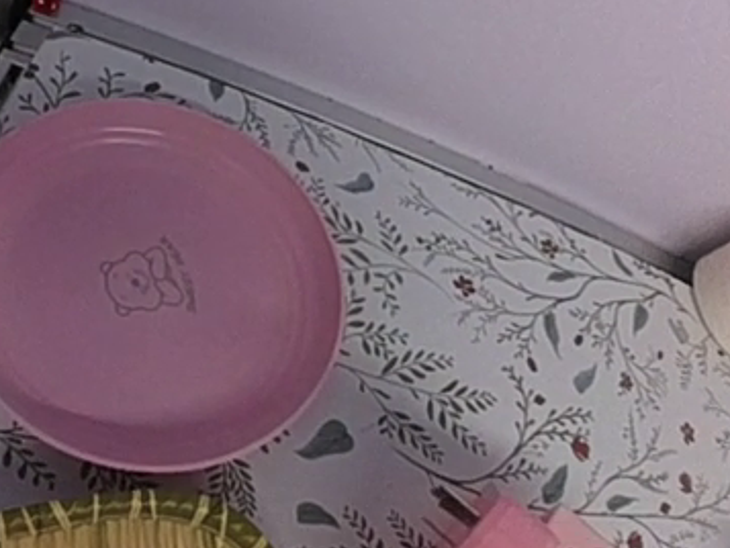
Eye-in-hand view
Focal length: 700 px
The distance between the lens and the spot at x=379, y=279 is 409 millimetres.
Measured from the camera, the spot at x=309, y=465 is 335 millimetres away.
Seen from the camera, the spot at x=117, y=191 lies at a depth of 341 millimetres.
From where the picture was taken, the spot at x=444, y=127 is about 499 millimetres away.
